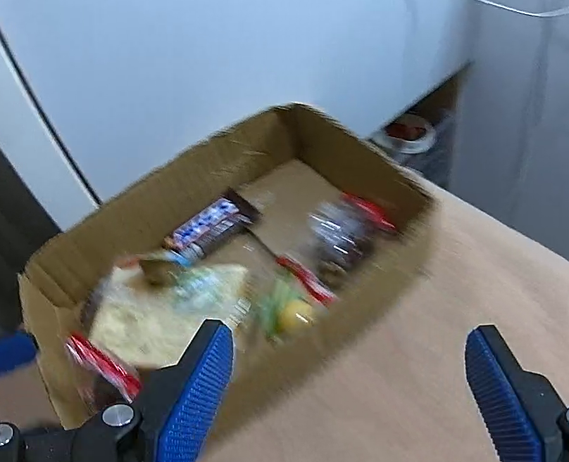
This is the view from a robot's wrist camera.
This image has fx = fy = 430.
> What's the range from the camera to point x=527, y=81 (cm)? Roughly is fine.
60
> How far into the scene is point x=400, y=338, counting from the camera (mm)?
261
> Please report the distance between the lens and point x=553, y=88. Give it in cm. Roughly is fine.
57
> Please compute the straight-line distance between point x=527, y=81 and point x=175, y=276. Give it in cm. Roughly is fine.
63
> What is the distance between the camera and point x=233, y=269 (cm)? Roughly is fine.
28
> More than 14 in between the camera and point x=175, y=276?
No.
